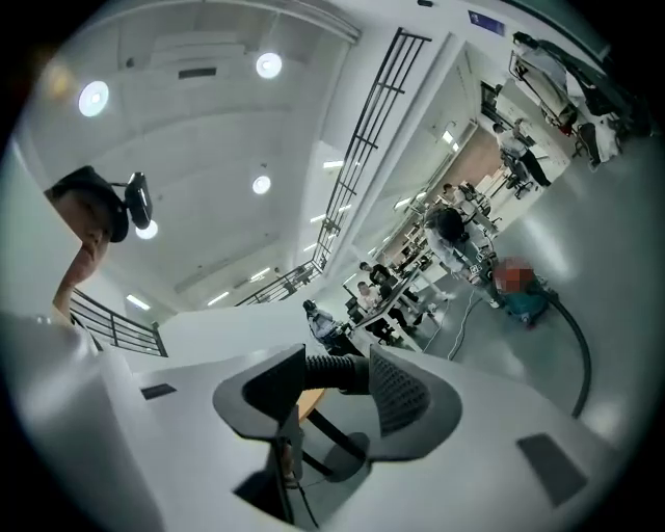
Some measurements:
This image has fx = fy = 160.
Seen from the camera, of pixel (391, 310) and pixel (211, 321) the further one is pixel (211, 321).
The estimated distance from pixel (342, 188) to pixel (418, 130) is 232 centimeters.
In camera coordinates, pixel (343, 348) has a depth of 241 centimeters.
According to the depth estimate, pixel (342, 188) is 398 centimeters from the camera.
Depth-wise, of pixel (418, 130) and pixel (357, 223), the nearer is pixel (418, 130).
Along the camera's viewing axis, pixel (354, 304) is 309 centimeters out.
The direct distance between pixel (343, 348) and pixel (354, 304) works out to 93 centimeters.
